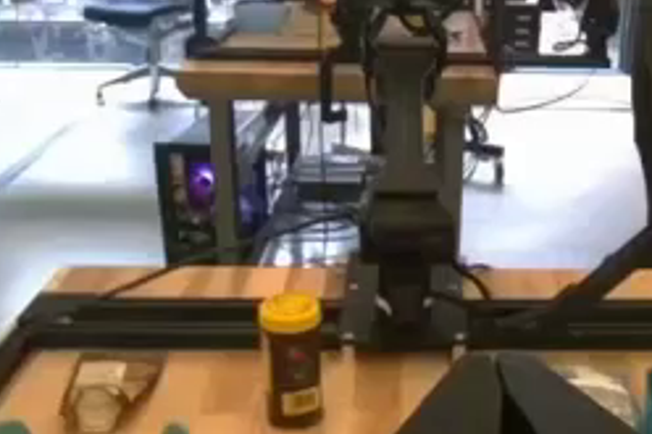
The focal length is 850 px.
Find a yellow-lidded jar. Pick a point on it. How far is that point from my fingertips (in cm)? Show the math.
Where the fingertips would meet: at (505, 393), depth ~ 11.0 cm
Yellow-lidded jar: at (290, 314), depth ~ 68.6 cm
Forward = object depth - fingertip depth = 68.6 - 11.0 = 57.6 cm
Right of the fingertips ~ -11.9 cm
Down from the fingertips ~ 3.7 cm
Total distance = sqrt(forward**2 + right**2 + down**2) = sqrt(57.6**2 + (-11.9)**2 + 3.7**2) = 58.9 cm
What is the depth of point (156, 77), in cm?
438.3
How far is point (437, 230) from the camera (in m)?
0.79
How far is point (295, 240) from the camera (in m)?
2.70
